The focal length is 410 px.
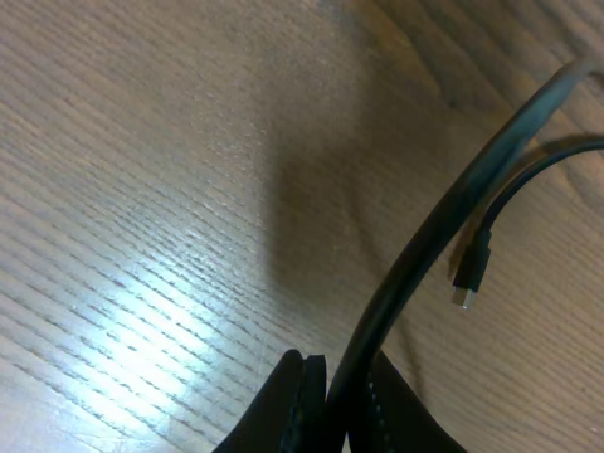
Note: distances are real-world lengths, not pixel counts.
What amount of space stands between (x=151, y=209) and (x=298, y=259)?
5.9 cm

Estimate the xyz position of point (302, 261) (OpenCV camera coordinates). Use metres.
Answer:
(0.001, 0.014, 0.162)

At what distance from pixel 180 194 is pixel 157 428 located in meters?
0.093

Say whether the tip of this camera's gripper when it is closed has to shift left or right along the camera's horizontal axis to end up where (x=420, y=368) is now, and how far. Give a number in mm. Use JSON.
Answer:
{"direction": "right", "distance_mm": 45}

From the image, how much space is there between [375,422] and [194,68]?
0.136m

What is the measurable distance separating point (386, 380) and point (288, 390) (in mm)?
18

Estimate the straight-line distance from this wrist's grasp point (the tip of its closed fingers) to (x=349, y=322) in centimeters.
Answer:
7.2

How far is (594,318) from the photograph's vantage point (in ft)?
0.568

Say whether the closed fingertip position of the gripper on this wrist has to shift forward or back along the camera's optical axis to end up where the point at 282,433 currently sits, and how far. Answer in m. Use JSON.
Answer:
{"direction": "back", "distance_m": 0.037}

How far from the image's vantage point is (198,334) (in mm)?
162

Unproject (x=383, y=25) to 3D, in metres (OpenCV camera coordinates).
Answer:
(0.032, -0.078, 0.156)

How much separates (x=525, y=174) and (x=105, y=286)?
0.173 metres

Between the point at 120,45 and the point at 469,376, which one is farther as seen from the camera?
the point at 469,376

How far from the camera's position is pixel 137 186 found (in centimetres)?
15.6

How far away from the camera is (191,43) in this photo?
15.2 cm

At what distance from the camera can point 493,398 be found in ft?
0.569

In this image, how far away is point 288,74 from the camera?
0.511 feet

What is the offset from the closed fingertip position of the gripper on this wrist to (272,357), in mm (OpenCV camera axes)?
(-17, 19, 70)

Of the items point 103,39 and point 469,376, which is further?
point 469,376

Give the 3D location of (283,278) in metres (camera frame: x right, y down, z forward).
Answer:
(-0.007, 0.021, 0.163)

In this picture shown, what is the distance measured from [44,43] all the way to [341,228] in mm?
126

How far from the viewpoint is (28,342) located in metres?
0.158

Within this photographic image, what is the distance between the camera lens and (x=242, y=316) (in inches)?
6.41

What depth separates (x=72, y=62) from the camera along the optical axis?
0.150m
